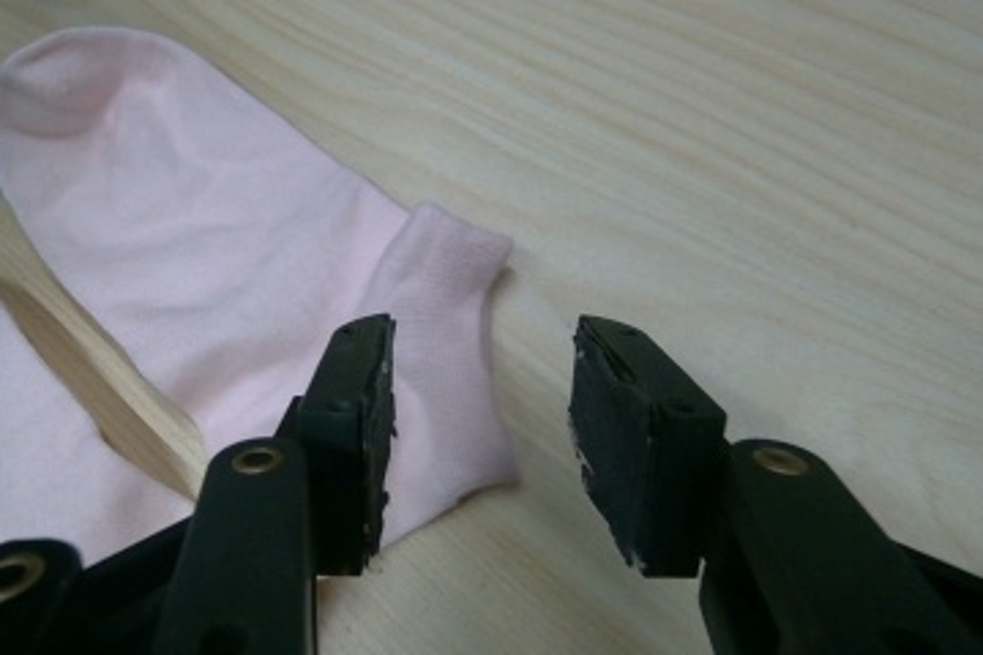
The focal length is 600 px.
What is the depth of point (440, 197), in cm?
16.7
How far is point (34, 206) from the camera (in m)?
0.190
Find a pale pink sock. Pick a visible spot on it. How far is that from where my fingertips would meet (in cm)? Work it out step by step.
Where the fingertips would meet: at (480, 361), depth ≈ 11.2 cm
Pale pink sock: at (222, 241), depth ≈ 17.4 cm
Ahead = object depth − fingertip depth = 17.4 − 11.2 = 6.2 cm
Right of the fingertips ≈ -7.1 cm
Down from the fingertips ≈ -3.2 cm
Distance = √(ahead² + right² + down²) = √(6.2² + (-7.1)² + (-3.2)²) = 10.0 cm
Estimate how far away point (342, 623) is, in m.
0.135
